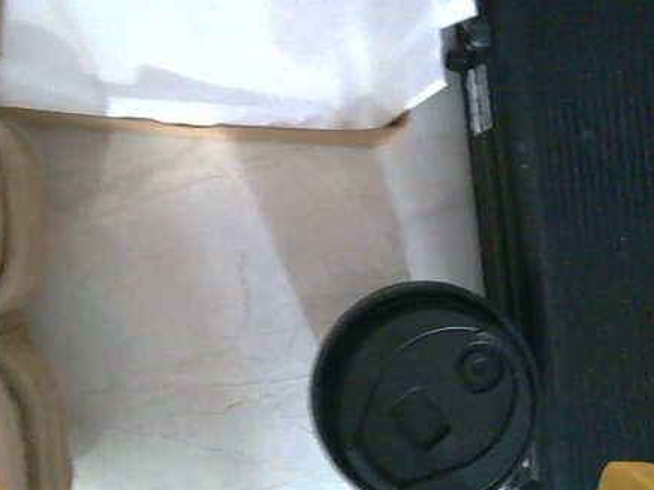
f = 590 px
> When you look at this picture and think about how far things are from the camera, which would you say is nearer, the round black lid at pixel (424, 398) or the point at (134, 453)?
round black lid at pixel (424, 398)
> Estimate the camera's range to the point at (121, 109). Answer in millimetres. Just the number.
273
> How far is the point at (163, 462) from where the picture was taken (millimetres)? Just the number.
324
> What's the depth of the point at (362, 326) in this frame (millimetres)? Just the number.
224
